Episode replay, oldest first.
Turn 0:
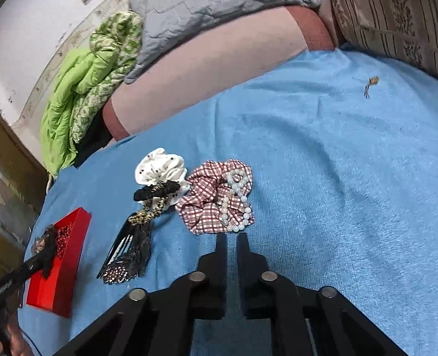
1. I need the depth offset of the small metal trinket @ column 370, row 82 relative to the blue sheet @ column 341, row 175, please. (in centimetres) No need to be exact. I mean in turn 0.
7 cm
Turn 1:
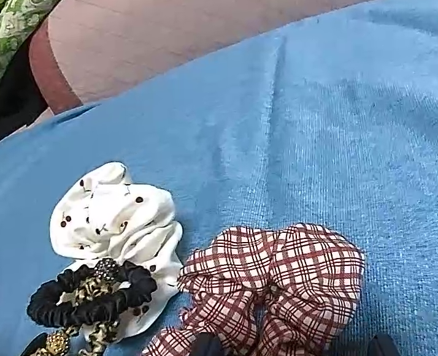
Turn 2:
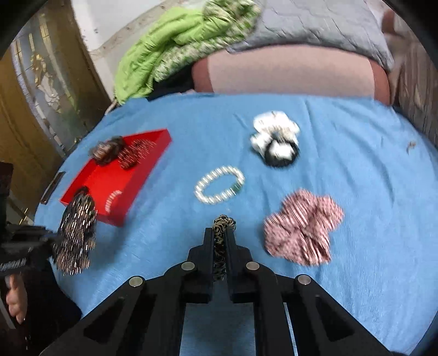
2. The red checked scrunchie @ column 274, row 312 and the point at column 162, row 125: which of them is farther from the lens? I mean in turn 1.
the point at column 162, row 125
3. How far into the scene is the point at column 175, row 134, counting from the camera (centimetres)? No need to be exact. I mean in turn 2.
39 cm
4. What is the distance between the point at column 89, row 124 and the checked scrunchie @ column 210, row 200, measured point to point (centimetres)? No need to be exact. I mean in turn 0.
69 cm
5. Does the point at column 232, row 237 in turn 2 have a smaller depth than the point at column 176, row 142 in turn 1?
yes
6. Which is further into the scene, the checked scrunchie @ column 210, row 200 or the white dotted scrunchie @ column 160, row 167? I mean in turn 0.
the white dotted scrunchie
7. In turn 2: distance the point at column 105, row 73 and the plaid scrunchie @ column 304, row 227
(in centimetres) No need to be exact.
150 cm
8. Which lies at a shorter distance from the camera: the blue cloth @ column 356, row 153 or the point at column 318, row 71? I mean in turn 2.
the blue cloth @ column 356, row 153
